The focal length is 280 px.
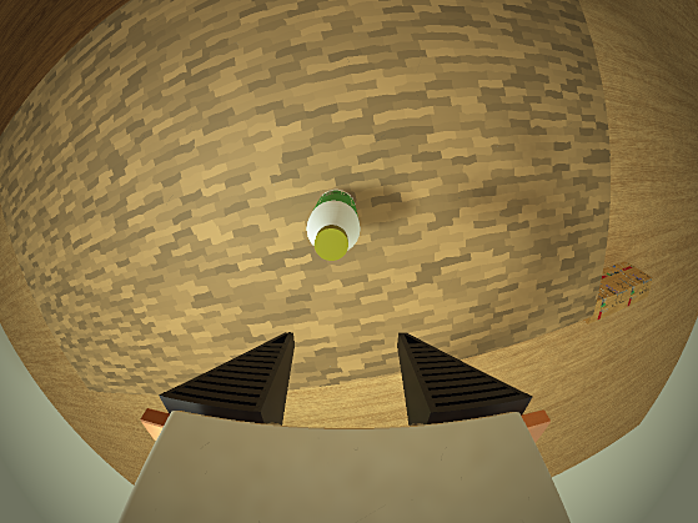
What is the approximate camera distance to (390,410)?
1666 mm

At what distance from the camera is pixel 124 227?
1.325 ft

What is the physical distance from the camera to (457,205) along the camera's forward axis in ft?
1.336

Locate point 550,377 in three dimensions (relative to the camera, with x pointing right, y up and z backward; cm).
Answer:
(154.3, -86.2, -164.6)

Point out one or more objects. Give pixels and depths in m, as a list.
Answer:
- bottle (334, 215): 0.271 m

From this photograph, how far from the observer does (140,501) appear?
3.0 centimetres

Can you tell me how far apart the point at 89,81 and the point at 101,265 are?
1.238ft

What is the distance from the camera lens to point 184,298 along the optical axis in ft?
1.506

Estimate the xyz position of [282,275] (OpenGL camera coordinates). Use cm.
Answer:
(-10.6, -2.2, -44.5)

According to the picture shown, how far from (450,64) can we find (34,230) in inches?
37.77

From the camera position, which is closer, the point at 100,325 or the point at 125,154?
the point at 125,154

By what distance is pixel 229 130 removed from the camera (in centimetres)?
35.9

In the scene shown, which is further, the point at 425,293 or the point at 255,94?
the point at 425,293

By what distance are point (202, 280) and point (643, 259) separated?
2615 mm

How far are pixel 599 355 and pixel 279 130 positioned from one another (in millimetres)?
2704

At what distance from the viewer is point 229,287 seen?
1.482 feet

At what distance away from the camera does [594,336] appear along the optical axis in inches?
60.08
